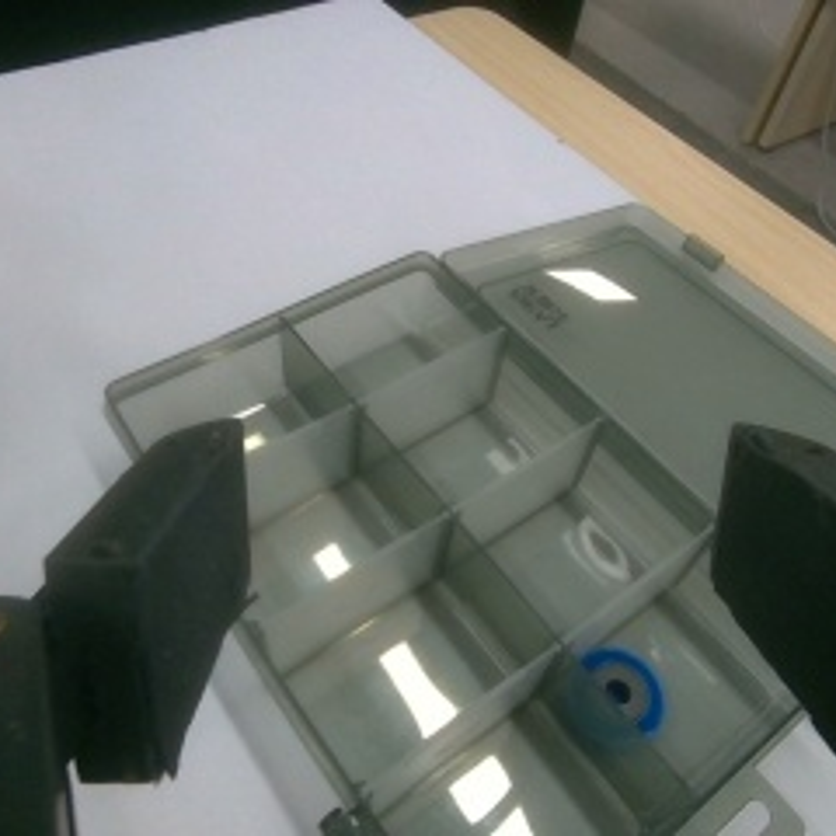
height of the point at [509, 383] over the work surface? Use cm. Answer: 1.7 centimeters
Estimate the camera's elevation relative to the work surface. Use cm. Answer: 23.0 centimeters
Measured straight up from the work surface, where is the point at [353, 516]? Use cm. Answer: 0.0 centimeters
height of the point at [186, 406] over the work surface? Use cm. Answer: 2.3 centimeters
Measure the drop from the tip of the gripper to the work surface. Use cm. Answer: 13.9 centimeters
